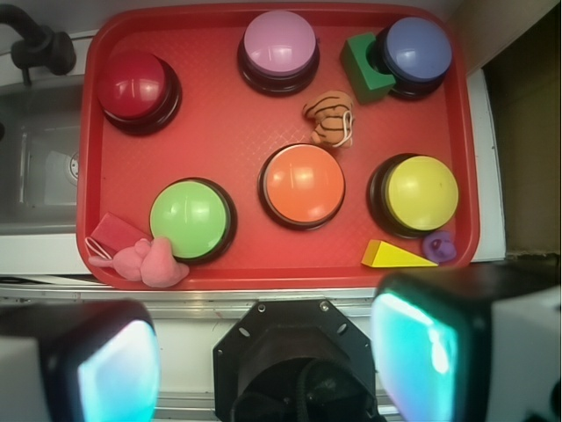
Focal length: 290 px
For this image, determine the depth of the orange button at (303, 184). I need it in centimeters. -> approximately 26.4cm
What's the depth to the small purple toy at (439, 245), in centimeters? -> approximately 28.7cm
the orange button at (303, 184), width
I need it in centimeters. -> approximately 7.8cm
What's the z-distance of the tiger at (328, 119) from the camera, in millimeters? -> approximately 270mm
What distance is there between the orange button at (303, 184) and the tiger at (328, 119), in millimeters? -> approximately 67mm
